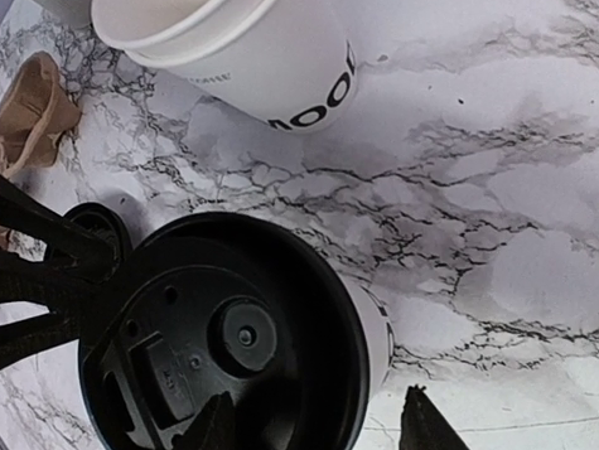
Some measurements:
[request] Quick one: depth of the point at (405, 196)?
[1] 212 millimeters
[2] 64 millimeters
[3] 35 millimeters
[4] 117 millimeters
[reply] 1
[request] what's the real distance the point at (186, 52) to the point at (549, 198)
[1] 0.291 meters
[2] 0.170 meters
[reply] 2
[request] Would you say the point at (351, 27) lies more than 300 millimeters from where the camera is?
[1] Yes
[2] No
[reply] 2
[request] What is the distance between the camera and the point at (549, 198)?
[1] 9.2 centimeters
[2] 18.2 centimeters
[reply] 2
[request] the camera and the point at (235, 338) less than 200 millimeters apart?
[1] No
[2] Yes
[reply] 2
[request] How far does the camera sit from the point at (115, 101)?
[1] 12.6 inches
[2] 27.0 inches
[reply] 1
